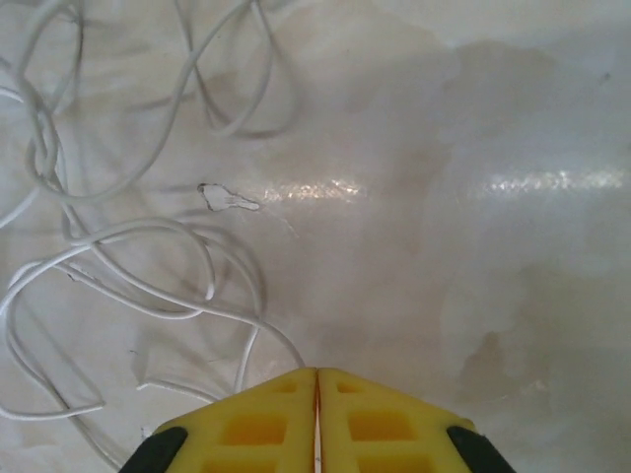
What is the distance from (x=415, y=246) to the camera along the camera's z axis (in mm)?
91

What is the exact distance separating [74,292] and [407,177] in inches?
4.01

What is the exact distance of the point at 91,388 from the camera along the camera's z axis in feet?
0.394

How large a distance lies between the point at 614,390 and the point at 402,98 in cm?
8.0

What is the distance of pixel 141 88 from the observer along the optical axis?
0.328 ft

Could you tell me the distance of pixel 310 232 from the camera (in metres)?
0.096

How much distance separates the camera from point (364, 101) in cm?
8.8

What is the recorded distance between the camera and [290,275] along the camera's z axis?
99 millimetres

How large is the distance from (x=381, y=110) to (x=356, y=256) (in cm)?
3.4

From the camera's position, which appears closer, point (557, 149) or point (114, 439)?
point (557, 149)

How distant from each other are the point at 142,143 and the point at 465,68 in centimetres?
8.1

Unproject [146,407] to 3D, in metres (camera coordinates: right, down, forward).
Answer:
(-0.051, 0.050, 0.116)

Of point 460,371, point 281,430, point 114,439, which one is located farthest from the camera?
point 114,439

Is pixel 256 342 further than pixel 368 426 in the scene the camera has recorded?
Yes

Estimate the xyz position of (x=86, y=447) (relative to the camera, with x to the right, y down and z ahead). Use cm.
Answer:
(-7.5, 6.7, 12.5)

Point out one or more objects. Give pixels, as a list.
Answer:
- white cable [259, 323]

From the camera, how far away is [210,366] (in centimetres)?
10.9

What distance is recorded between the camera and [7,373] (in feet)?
0.418
